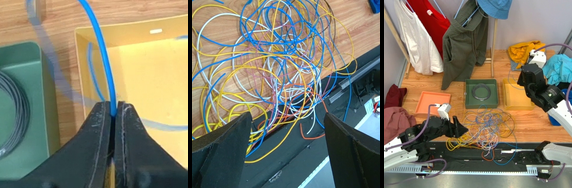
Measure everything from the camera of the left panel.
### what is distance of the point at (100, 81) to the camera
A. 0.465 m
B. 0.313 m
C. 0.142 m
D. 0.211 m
A. 0.465 m

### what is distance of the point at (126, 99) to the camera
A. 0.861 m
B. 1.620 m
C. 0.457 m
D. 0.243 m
C. 0.457 m

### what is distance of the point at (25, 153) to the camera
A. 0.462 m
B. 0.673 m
A. 0.462 m

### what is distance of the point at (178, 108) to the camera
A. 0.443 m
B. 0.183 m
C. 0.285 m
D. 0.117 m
A. 0.443 m

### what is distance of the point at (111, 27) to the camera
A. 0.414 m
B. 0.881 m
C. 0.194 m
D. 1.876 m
A. 0.414 m

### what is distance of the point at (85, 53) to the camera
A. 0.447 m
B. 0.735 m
A. 0.447 m

